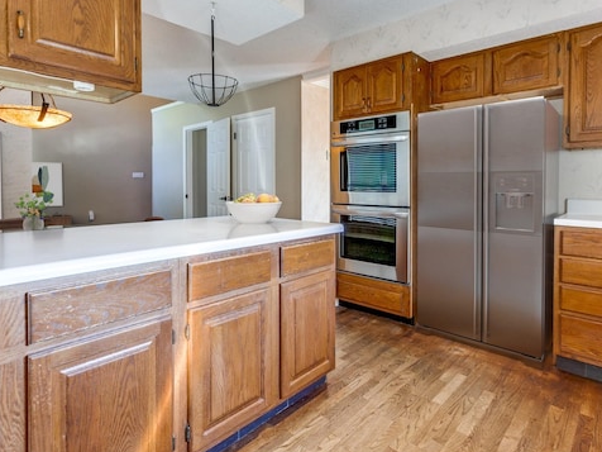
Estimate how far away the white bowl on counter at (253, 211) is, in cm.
198.6
